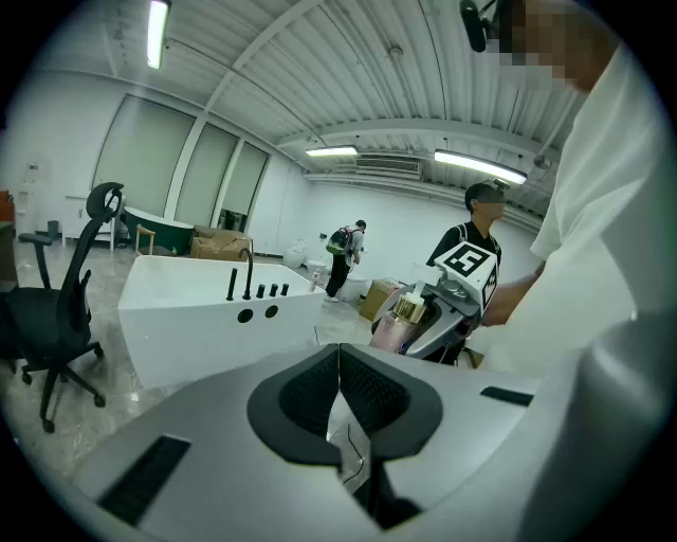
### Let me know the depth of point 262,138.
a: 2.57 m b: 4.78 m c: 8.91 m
a

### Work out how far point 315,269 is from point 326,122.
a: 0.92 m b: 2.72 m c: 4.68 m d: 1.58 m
b

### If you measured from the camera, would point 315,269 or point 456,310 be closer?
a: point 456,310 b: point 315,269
a

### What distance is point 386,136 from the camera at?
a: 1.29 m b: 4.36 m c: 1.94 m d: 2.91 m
c

